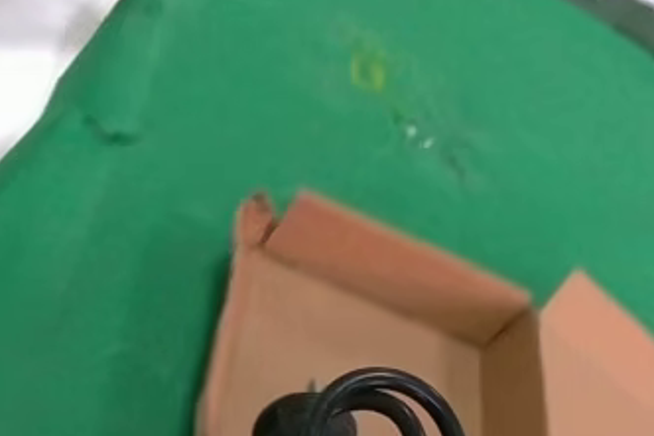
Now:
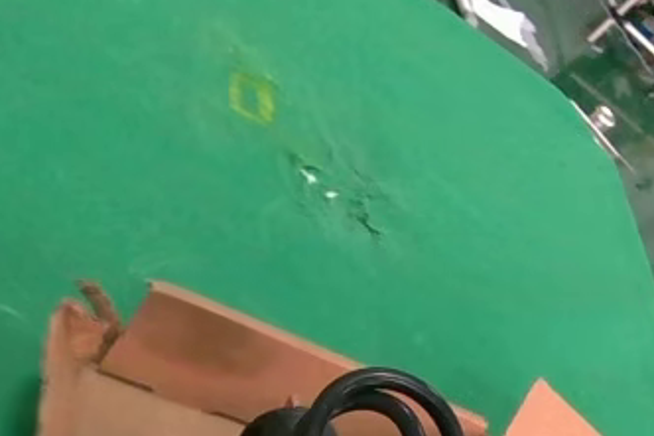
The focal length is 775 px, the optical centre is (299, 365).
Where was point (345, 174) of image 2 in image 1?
[440, 128]
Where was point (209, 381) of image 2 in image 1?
[335, 259]
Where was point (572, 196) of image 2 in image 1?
[647, 144]
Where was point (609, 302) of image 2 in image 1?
out of view
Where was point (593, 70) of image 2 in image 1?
out of view
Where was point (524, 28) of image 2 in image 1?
out of view
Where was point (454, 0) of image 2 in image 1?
out of view
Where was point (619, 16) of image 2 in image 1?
out of view
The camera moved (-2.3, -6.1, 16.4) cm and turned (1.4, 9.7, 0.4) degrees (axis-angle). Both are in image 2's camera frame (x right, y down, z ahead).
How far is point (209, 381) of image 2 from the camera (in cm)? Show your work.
In image 1: (335, 259)
Lens distortion: small
Corrected for the turn = (335, 259) rotated by (-1.4, -9.7, -0.4) degrees = (203, 278)
Disparity in y = 278 - 381 = -103 px
Pixels from centre = 278 - 365 = -87 px
Depth = (focal length * move down - pixels from centre * move ahead) / disparity = (775 * (-6.1) - (-87) * 16.4) / (-103) = (-4727.5 - (-1426.8)) / (-103) = -3300.7 / (-103) = 32.0 cm
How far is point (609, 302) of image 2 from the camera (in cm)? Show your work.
In image 1: out of view, so can't triangulate
Depth by eye ~ 62.7 cm
